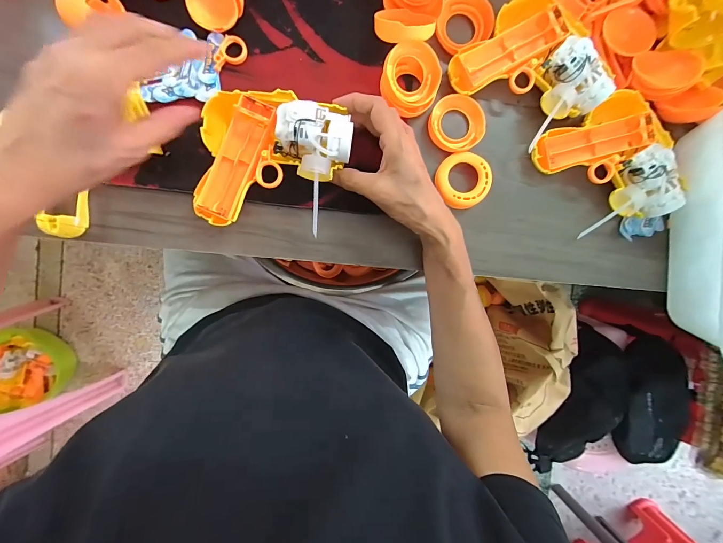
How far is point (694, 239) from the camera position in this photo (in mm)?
333

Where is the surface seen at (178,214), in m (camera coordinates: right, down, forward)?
(-0.186, -0.058, 0.329)

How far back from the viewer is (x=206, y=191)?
11.90 inches

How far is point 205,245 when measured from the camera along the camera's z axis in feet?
1.088

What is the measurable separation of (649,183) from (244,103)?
1.355ft

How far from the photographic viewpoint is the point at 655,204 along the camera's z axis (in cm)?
34.2

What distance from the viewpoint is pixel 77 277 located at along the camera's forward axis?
3.136 feet

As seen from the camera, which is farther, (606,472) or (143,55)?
(606,472)

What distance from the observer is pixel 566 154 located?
13.65 inches

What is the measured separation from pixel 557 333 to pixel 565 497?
86.8 centimetres

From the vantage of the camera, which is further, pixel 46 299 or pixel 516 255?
pixel 46 299

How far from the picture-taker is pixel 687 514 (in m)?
1.178

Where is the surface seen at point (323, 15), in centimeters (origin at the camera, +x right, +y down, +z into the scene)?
(-3.9, -26.3, 33.4)

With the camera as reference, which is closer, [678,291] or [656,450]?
[678,291]

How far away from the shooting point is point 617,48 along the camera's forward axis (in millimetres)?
349

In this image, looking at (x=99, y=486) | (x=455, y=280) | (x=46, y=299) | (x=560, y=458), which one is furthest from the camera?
(x=46, y=299)

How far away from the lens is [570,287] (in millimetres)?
1126

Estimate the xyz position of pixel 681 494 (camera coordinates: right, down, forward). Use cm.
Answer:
(114.7, 79.8, 116.5)

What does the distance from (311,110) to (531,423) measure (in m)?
0.669

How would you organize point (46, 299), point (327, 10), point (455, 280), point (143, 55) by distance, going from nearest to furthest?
point (143, 55), point (455, 280), point (327, 10), point (46, 299)

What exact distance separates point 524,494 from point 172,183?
0.409 m

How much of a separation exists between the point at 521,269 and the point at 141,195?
42.0cm

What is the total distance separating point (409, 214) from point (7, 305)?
120.6 cm
